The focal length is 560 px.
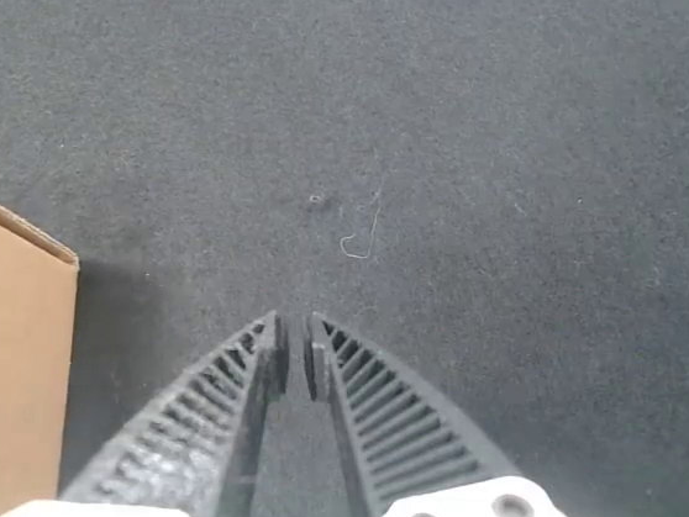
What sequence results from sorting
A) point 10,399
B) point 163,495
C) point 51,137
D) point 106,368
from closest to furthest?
1. point 163,495
2. point 10,399
3. point 106,368
4. point 51,137

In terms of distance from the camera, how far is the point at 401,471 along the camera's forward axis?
88mm

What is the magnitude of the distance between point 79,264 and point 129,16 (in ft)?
0.35

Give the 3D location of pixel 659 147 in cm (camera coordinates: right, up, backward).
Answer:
(10.4, 3.7, -18.6)

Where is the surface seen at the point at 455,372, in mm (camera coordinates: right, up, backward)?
(34, -35, -173)

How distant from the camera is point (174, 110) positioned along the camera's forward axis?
0.704 ft

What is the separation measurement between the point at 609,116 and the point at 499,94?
1.46 inches

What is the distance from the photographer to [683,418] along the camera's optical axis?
16.1cm

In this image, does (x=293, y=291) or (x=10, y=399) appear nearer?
(x=10, y=399)

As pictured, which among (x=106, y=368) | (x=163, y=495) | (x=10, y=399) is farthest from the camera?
(x=106, y=368)

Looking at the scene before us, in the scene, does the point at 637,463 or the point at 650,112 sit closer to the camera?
the point at 637,463

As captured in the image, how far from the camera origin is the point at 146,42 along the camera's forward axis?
0.23 metres

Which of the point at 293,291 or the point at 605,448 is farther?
the point at 293,291

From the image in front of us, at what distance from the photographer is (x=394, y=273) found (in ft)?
0.61

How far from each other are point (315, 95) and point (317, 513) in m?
0.14

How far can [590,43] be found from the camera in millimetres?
201

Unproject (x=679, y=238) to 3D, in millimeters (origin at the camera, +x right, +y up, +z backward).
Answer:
(104, 6, -176)

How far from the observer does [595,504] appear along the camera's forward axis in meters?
0.16

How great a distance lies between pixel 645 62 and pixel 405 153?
0.09 metres

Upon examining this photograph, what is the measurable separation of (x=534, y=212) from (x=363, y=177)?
0.06 metres

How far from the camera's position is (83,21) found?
234 millimetres

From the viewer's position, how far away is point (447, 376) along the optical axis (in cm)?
17.3

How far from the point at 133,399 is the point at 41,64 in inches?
5.71
